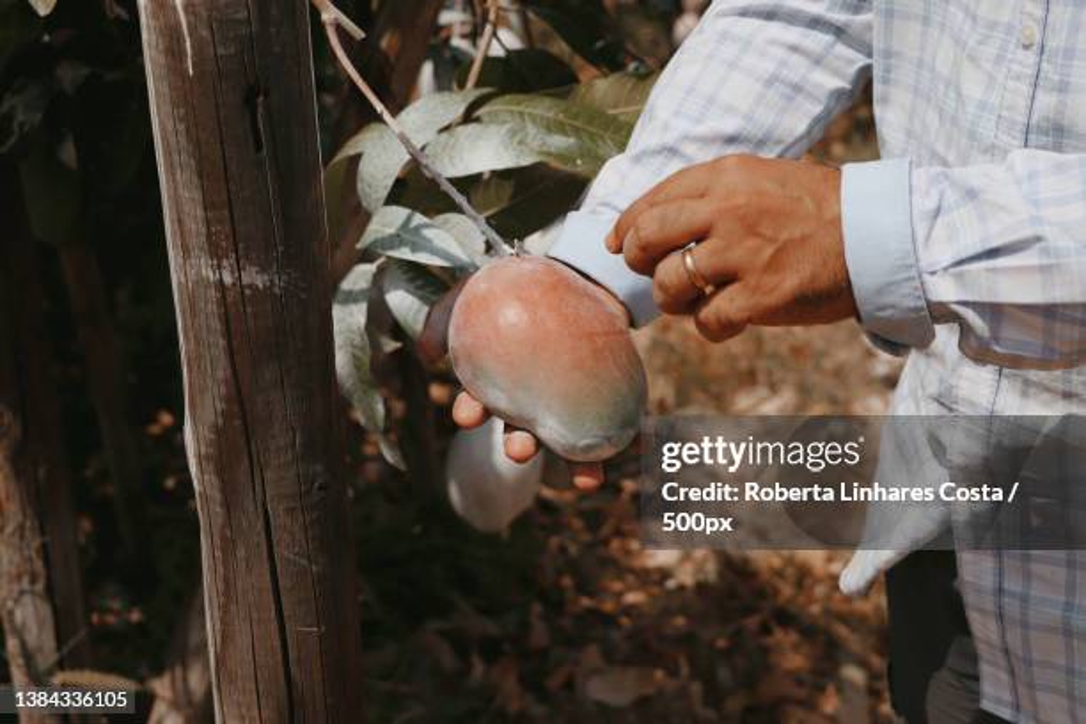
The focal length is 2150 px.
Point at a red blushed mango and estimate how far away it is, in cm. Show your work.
Pixel: (549, 355)
Endpoints: (472, 277), (630, 439)
Size in the image = √((630 - 472)² + (439 - 277)²) = 226 px
Real size ≈ 10.9 cm
Depth = focal length · real size / size in the image = 2150 · 10.9 / 226 = 103.7 cm
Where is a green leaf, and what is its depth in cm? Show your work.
Pixel: (359, 355)
Endpoints: (346, 275), (389, 462)
Size in the image = √((389 - 346)² + (462 - 275)²) = 192 px
Real size ≈ 11.7 cm
Depth = focal length · real size / size in the image = 2150 · 11.7 / 192 = 131.0 cm
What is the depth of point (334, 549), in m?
1.15
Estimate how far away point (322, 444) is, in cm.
112.0
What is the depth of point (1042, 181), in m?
0.95
